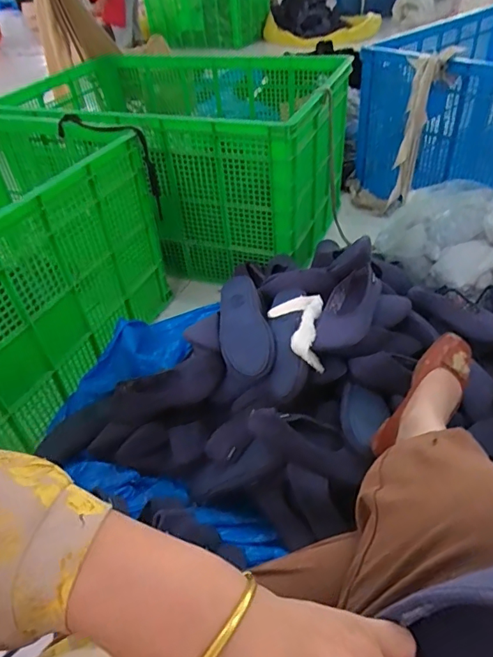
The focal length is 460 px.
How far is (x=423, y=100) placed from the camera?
1.533 metres

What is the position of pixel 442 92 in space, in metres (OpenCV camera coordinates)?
(0.648, -0.781, 1.534)

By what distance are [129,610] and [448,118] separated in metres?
1.766

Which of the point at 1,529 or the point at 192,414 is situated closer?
the point at 1,529

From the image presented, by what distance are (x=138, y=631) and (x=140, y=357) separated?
1013 millimetres

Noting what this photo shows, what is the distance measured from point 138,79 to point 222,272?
0.986m

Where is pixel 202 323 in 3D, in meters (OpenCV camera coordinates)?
(-0.091, -0.010, 0.963)

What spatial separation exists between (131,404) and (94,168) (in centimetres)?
54.1

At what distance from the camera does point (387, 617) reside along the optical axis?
24.4 cm

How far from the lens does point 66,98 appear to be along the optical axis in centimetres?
178.6

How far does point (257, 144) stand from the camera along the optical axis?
120.1 centimetres

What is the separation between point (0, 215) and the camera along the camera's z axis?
876 millimetres

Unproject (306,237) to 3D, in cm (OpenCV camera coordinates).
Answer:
(18.9, -28.7, 146.7)

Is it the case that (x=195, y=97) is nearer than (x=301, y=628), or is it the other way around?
(x=301, y=628)

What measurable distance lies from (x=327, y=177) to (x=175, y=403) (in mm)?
1023

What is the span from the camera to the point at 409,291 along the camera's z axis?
115.1 cm

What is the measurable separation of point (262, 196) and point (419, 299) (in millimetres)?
512

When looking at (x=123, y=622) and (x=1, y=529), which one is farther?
(x=1, y=529)

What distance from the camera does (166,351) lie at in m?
1.313

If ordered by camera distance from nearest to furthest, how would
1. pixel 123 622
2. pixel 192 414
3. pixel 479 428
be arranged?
pixel 123 622 → pixel 479 428 → pixel 192 414

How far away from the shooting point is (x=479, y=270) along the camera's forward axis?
1278mm

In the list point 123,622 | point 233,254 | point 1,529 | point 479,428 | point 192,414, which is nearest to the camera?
point 123,622

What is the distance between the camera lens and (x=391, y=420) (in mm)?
743
